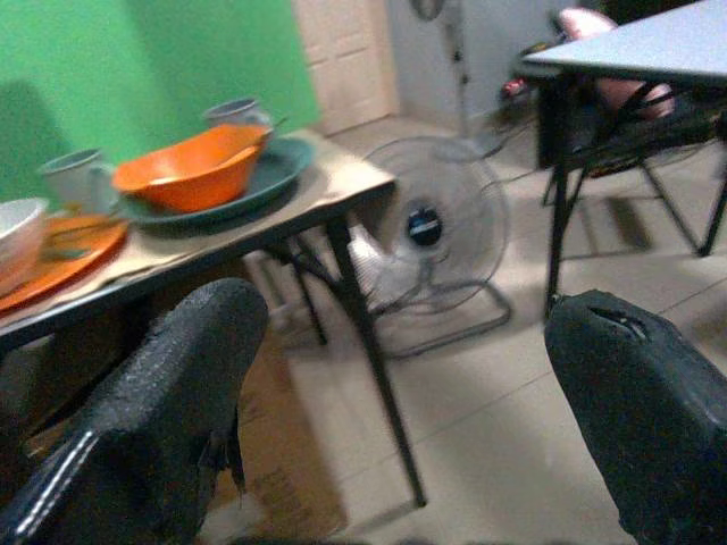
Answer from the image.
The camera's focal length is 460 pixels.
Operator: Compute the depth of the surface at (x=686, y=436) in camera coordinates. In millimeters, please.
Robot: The depth is 61 mm.
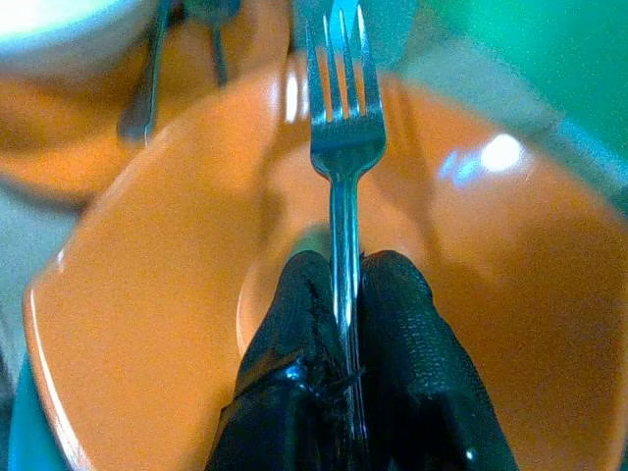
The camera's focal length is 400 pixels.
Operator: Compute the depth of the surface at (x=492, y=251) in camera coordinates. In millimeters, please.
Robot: The depth is 161 mm.
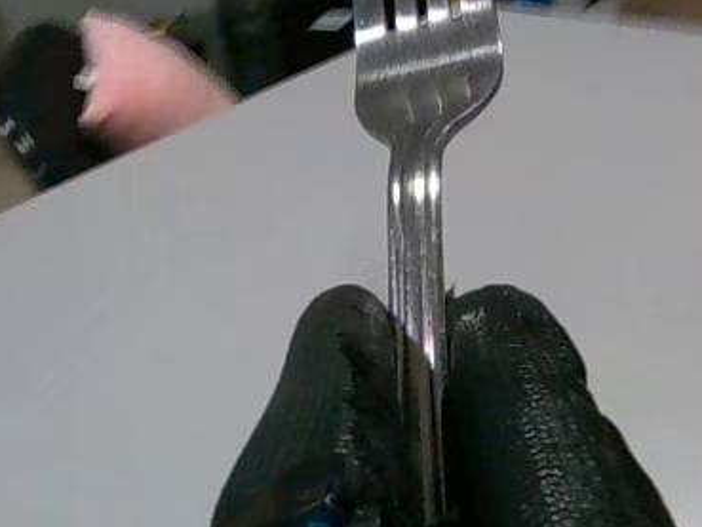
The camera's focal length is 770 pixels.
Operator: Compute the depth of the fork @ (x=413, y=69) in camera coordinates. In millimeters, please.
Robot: The depth is 125 mm.
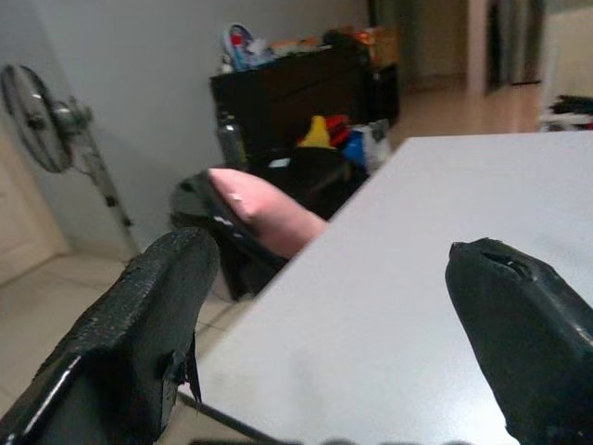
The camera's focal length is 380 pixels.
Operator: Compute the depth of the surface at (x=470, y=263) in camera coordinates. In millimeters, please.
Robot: The depth is 90 mm.
